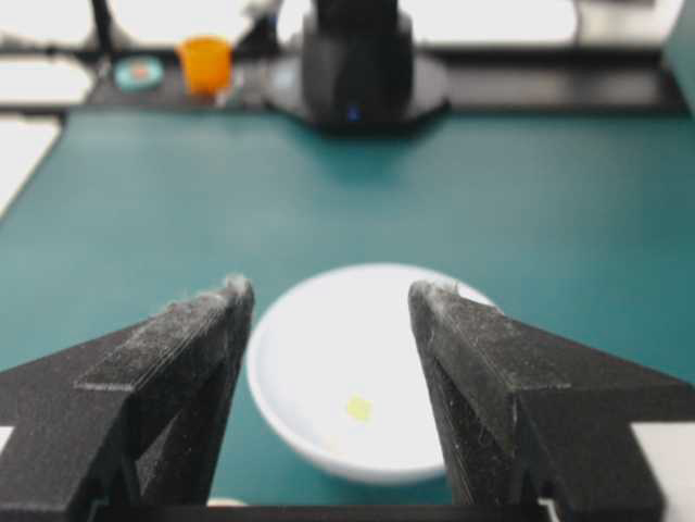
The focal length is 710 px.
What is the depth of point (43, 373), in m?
0.09
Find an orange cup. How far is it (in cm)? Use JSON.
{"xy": [207, 64], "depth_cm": 78.4}
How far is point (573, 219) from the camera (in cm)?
61.2
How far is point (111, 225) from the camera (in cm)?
60.6
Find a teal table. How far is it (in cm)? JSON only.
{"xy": [565, 208], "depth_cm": 62.4}
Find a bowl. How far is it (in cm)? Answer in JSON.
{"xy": [327, 436], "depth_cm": 40.9}
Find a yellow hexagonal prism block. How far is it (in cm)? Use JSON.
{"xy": [358, 408], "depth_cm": 42.3}
